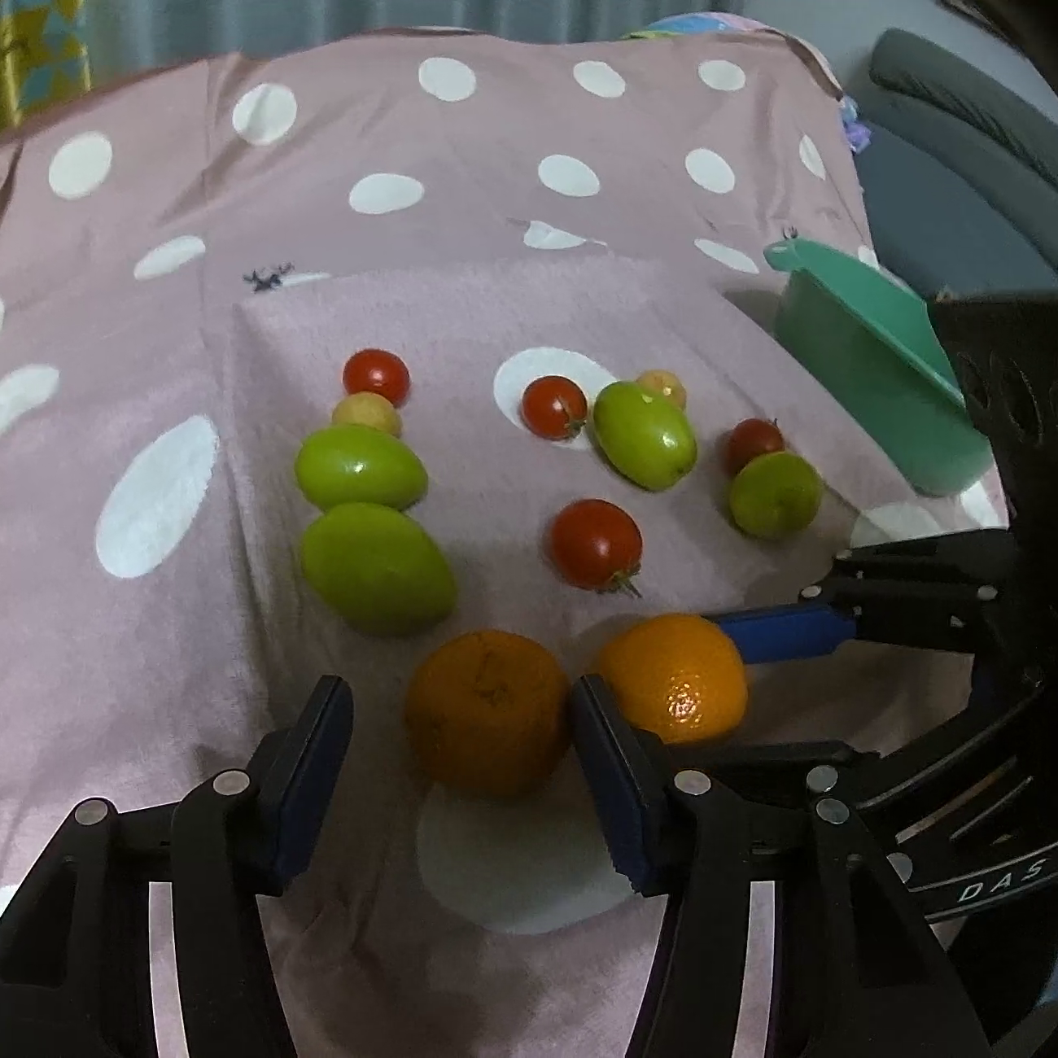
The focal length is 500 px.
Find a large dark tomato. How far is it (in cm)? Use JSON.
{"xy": [594, 541], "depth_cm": 15.5}
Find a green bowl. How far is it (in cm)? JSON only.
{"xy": [865, 336], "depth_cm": 17.0}
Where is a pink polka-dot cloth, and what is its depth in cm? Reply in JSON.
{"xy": [79, 604], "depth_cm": 14.8}
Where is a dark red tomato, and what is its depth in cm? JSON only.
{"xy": [382, 373], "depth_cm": 20.2}
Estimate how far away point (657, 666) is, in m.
0.116
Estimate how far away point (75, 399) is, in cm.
21.4
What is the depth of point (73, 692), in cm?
13.0
